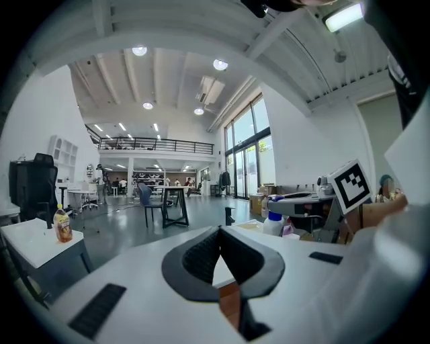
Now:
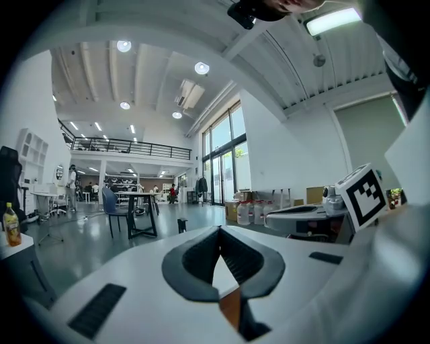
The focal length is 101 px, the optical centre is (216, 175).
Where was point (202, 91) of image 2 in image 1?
[222, 86]
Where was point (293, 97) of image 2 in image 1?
[317, 91]
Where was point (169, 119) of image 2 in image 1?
[191, 116]
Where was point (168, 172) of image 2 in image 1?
[191, 166]
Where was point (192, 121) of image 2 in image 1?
[213, 116]
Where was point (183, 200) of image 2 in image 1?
[206, 193]
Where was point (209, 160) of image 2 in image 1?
[232, 155]
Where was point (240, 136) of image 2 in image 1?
[264, 130]
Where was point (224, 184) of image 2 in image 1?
[247, 178]
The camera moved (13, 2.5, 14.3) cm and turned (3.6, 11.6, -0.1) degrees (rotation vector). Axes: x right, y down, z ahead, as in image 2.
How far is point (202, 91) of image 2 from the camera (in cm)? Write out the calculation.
In image 1: (222, 86)
Lens distortion: too large to triangulate
Depth by eye ≈ 372.1 cm
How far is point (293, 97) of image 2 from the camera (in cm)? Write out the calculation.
In image 1: (317, 91)
Lens distortion: too large to triangulate
Depth by eye ≈ 157.5 cm
